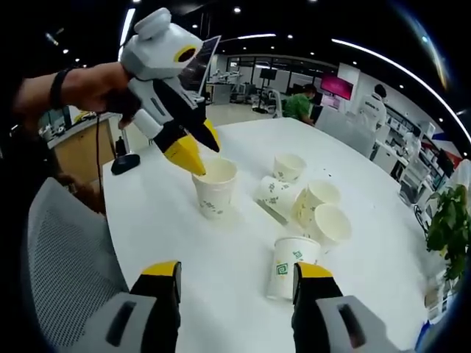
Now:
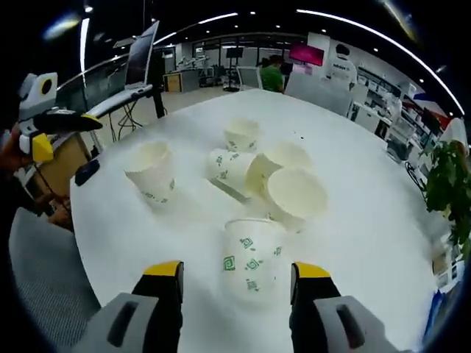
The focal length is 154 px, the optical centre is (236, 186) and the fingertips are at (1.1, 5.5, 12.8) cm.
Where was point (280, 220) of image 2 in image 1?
[319, 242]
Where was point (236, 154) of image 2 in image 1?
[286, 184]
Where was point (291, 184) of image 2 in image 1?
[329, 217]
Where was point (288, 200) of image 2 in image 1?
[326, 227]
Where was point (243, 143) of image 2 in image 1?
[290, 176]
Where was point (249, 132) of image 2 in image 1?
[297, 168]
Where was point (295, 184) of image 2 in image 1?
[332, 216]
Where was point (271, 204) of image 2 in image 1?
[308, 228]
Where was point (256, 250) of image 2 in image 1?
[303, 260]
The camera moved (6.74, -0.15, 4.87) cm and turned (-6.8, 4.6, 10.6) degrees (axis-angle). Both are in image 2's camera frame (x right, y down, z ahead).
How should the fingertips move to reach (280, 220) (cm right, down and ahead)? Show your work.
In image 1: (319, 242)
Lens distortion: too large to triangulate
Estimated depth ≈ 15.6 cm
Right of the camera ≈ 4.7 cm
Down from the camera ≈ 3.6 cm
From the fingertips = (right, down, depth) - fingertips = (4.7, 3.6, 15.6) - (1.1, 5.5, 12.8) = (3.6, -1.9, 2.8) cm
Would the fingertips close on that exact spot? no
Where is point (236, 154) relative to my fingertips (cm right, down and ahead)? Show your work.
In image 1: (286, 184)
Lens distortion: too large to triangulate
Estimated depth ≈ 23.8 cm
Right of the camera ≈ 0.0 cm
Down from the camera ≈ -5.1 cm
From the fingertips = (right, down, depth) - fingertips = (0.0, -5.1, 23.8) - (1.1, 5.5, 12.8) = (-1.1, -10.6, 11.0) cm
Would the fingertips close on that exact spot? no
